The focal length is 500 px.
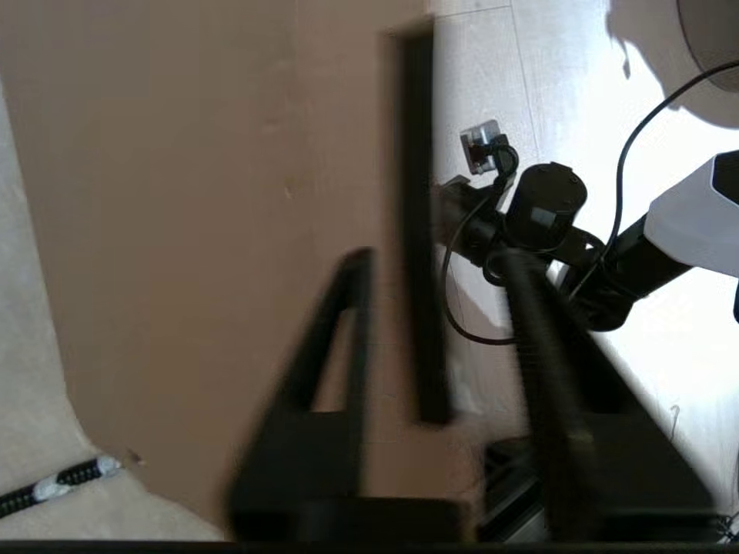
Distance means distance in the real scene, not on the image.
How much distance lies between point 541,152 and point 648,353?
508mm

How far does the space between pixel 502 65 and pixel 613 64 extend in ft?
0.877

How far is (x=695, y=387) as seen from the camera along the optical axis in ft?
3.637

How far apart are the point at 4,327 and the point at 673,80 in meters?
1.166

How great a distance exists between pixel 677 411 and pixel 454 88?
2.924 ft

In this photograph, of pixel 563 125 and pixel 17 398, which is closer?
pixel 17 398

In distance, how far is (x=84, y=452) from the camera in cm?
57.7

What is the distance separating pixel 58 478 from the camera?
22.28 inches

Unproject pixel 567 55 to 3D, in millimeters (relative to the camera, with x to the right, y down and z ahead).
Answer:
(335, -375, 831)

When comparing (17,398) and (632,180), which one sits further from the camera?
(632,180)

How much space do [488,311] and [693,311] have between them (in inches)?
22.95

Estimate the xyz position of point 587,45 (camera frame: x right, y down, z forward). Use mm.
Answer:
(378, -402, 848)

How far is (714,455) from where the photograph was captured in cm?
118.1

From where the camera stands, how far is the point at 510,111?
0.787 metres

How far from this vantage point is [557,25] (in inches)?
31.95

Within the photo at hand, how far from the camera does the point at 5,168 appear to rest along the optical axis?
517mm

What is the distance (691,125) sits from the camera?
1.004 metres

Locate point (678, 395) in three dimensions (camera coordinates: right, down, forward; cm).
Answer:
(69.8, 26.7, 108.4)

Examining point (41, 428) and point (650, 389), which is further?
point (650, 389)

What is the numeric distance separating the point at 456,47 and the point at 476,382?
0.520 metres

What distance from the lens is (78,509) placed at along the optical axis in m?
0.584
